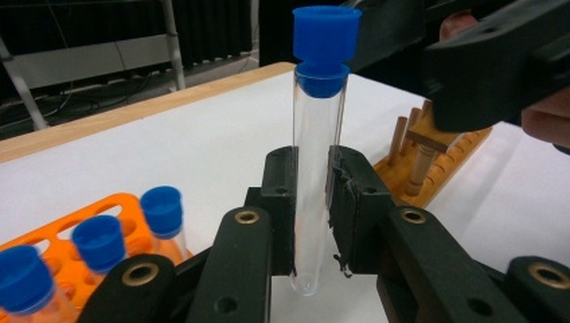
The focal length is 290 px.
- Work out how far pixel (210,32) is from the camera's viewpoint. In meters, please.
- 2.321 meters
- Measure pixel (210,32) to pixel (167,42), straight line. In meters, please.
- 0.733 meters
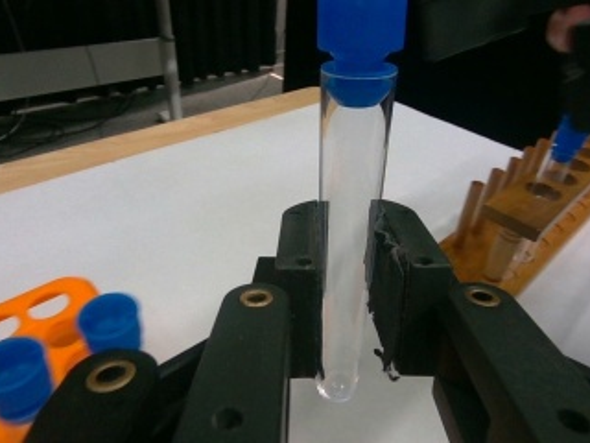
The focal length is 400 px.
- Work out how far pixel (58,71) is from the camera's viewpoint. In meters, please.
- 1.517 meters
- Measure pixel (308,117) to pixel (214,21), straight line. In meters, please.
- 2.041 meters
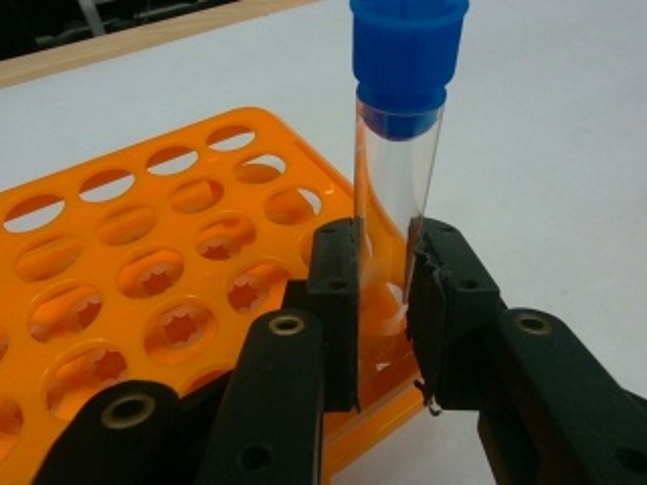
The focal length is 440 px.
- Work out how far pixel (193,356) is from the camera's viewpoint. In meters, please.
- 0.105 meters
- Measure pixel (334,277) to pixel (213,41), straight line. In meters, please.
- 0.304 meters
